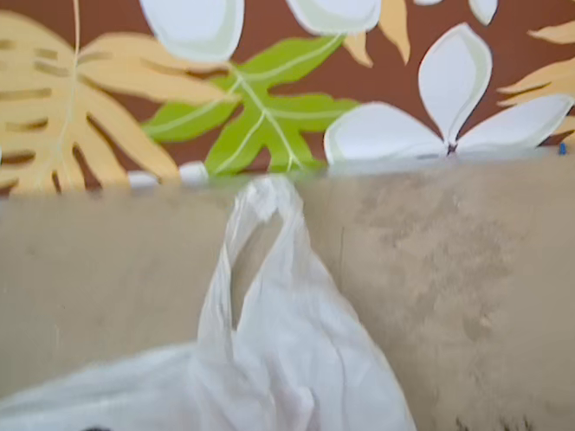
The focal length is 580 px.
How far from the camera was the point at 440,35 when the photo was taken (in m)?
0.461

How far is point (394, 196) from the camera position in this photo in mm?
466

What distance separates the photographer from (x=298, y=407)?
0.307 metres

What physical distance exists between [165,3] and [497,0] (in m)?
0.265

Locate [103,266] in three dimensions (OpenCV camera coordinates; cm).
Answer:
(-12.4, 3.0, 45.4)

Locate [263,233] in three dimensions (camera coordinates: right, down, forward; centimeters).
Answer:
(-1.4, 1.0, 45.4)

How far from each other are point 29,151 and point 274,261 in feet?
0.971

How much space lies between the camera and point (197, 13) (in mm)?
467

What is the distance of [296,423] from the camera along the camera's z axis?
0.987ft

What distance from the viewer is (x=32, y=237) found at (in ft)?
1.616

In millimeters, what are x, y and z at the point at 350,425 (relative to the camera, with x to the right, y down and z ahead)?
(33, 93, 299)

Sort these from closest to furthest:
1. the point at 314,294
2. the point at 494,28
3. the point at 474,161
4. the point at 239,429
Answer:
1. the point at 239,429
2. the point at 314,294
3. the point at 494,28
4. the point at 474,161

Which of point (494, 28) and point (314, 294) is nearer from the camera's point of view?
point (314, 294)

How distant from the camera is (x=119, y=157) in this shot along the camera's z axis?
0.550 metres

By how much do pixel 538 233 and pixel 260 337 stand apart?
0.698 ft

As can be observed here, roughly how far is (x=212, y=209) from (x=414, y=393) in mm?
222

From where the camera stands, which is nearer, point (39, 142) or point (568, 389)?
point (568, 389)

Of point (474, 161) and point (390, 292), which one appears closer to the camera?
point (390, 292)

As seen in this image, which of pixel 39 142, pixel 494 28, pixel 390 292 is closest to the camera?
pixel 390 292

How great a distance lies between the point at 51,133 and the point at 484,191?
1.214 ft

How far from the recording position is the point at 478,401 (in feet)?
1.063

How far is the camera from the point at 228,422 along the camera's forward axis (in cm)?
30.7

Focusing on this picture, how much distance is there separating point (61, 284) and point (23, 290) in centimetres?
2.4
